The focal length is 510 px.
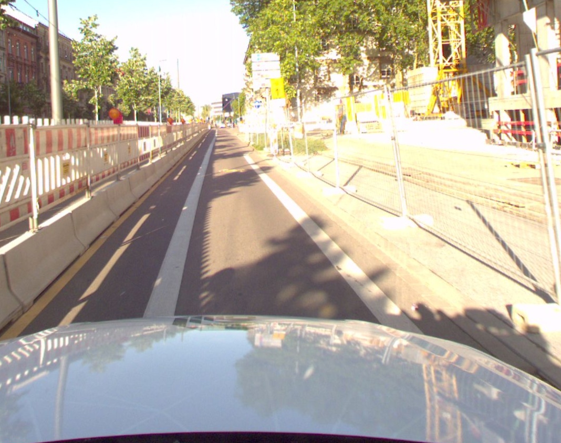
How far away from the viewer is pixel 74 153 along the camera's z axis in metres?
6.29

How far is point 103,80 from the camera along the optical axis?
19.1 metres

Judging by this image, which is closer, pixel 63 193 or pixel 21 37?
pixel 63 193

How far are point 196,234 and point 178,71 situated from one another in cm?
5902

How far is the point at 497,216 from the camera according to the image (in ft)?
26.7

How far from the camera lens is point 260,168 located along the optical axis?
18.5 metres

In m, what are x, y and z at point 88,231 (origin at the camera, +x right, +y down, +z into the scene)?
(-2.56, 0.15, 6.59)

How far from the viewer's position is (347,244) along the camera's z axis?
6.91 metres

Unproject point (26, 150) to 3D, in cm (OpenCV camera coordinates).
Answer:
(-248, -65, 463)

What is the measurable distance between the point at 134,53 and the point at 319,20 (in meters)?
23.1

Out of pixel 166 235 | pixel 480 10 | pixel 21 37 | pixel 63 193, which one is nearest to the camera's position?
pixel 63 193

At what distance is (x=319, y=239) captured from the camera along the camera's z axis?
7187 millimetres

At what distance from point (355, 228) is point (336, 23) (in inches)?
1681

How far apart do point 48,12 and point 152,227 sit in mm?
9959

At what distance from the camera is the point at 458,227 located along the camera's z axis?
764 cm

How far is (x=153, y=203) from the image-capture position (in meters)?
9.89

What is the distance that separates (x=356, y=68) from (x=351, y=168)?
148 feet

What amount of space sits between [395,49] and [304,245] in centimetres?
5045

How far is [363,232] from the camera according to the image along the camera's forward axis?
295 inches

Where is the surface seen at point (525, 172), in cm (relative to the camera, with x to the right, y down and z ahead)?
(533, -115, 1223)

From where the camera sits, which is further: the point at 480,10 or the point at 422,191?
the point at 480,10

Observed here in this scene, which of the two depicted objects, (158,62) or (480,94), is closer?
(158,62)

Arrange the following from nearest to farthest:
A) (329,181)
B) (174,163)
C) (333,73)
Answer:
1. (329,181)
2. (174,163)
3. (333,73)
